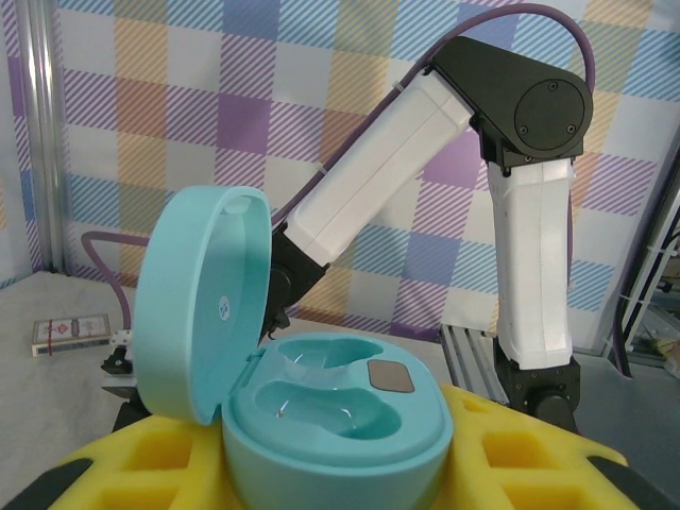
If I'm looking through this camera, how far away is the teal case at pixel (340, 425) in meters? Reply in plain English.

Somewhere near 0.070 meters.

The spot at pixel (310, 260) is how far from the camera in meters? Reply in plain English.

About 0.365 meters.

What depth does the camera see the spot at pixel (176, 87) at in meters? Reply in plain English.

I'd say 0.682 meters.

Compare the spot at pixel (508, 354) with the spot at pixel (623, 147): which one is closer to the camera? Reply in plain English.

the spot at pixel (508, 354)

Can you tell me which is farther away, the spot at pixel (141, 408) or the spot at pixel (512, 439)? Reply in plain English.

The farther one is the spot at pixel (141, 408).

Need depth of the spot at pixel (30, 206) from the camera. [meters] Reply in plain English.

About 0.727 meters.

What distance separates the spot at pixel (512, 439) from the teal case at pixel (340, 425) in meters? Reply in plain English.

roughly 0.028 meters

